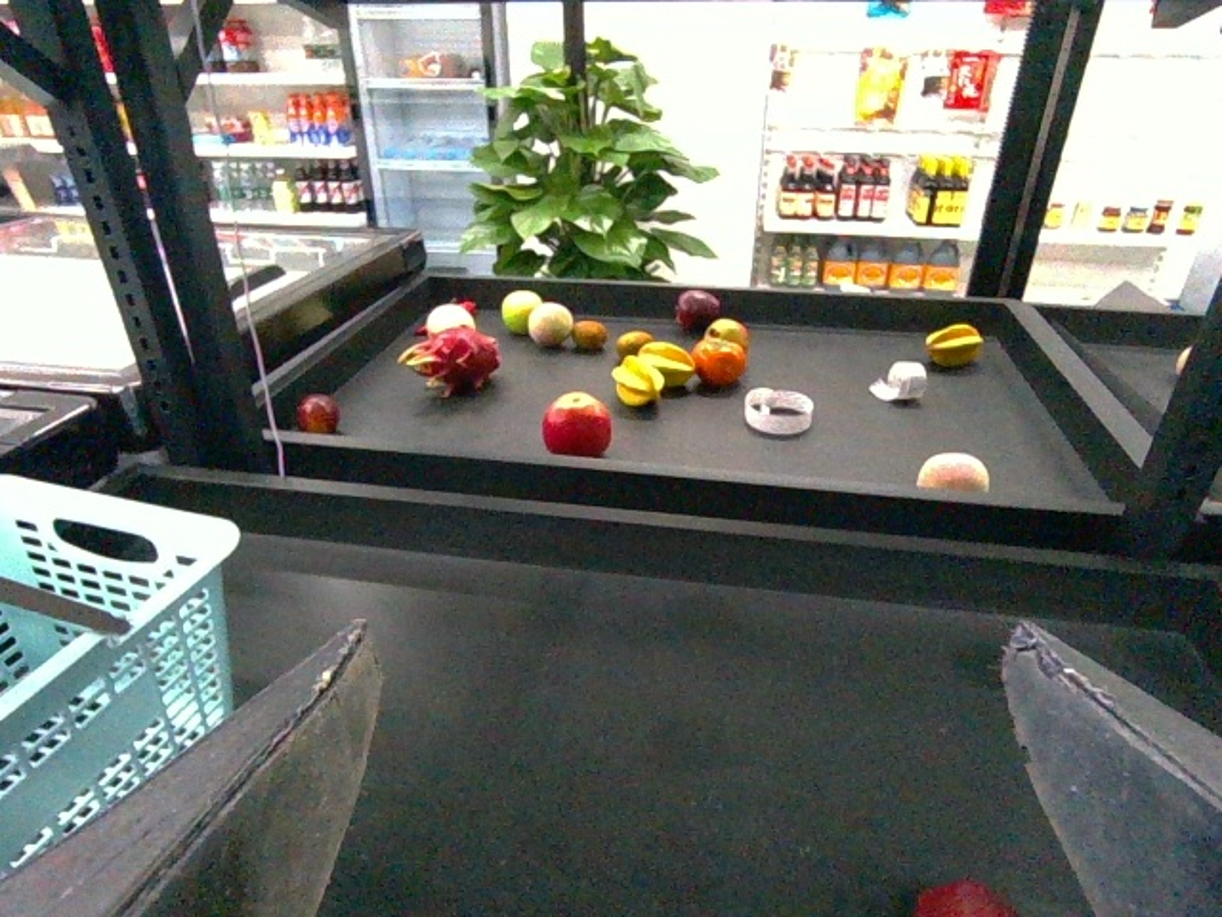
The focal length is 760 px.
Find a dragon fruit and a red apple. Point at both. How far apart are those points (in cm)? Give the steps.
Dragon fruit: pixel (455, 358), depth ≈ 117.2 cm
Red apple: pixel (575, 419), depth ≈ 101.1 cm
Difference across the image ≈ 21.9 cm
Depth difference = 117.2 - 101.1 = 16.1 cm
Distance = sqrt(difference across the image^2 + depth difference^2) = sqrt(21.9^2 + 16.1^2) = 27.2 cm
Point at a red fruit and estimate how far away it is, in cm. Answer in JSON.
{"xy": [697, 310], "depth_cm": 140.5}
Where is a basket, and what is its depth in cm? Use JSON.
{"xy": [100, 711], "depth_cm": 46.8}
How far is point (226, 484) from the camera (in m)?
0.886
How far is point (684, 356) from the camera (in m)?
1.210
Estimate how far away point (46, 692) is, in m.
0.421
